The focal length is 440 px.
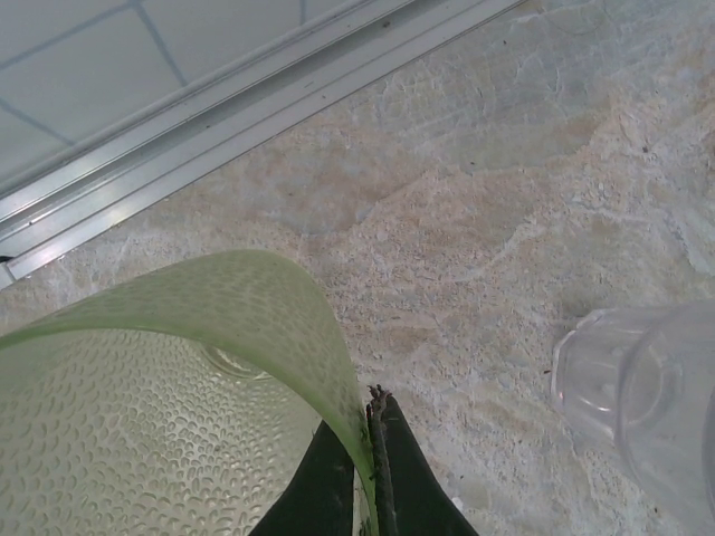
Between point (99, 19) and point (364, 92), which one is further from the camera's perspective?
point (364, 92)

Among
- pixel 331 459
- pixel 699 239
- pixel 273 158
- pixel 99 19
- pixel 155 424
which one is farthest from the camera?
pixel 699 239

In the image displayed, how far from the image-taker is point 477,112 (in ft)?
0.653

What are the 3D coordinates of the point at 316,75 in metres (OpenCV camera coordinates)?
(-0.017, -0.085, 0.191)

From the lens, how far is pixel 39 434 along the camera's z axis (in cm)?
10.2

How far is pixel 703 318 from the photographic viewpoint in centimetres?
20.5

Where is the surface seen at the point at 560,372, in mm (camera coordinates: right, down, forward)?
(93, 47, 198)

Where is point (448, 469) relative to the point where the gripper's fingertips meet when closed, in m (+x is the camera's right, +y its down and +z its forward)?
(0.039, 0.055, 0.096)

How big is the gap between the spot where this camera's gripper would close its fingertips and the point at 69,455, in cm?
7.2

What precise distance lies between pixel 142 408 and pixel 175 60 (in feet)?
0.499

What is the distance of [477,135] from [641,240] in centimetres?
9.3

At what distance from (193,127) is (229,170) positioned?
2.5 cm

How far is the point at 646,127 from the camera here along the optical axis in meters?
0.208

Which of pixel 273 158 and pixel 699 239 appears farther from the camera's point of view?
pixel 699 239

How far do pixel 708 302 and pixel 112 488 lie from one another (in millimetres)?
254

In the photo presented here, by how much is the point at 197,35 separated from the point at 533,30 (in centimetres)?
15.2

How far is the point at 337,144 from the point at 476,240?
0.246ft

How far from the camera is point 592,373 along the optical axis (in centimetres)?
19.9

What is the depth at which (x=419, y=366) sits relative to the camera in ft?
0.630

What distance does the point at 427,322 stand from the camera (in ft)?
0.634

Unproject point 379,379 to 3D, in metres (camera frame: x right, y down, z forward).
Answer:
(0.010, 0.047, 0.190)

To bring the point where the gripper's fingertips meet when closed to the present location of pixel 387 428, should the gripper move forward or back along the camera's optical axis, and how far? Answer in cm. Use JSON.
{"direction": "back", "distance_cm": 1.9}

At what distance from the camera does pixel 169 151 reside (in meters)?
0.184

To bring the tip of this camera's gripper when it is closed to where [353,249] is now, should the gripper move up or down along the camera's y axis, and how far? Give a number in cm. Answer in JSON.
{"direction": "up", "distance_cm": 4.2}

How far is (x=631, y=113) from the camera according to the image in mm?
207

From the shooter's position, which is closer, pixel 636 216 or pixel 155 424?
pixel 155 424

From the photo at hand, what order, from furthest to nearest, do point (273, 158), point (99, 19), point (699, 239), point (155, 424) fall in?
point (699, 239) > point (273, 158) > point (99, 19) > point (155, 424)
